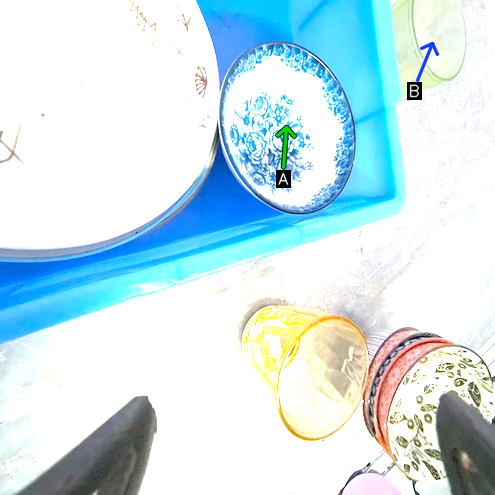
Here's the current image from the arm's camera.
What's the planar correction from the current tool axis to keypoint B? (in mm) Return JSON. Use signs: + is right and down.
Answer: {"right_mm": 128, "down_mm": -126}
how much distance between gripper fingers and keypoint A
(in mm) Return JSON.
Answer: {"result_mm": 225}
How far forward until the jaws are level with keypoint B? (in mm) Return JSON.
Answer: {"result_mm": 237}
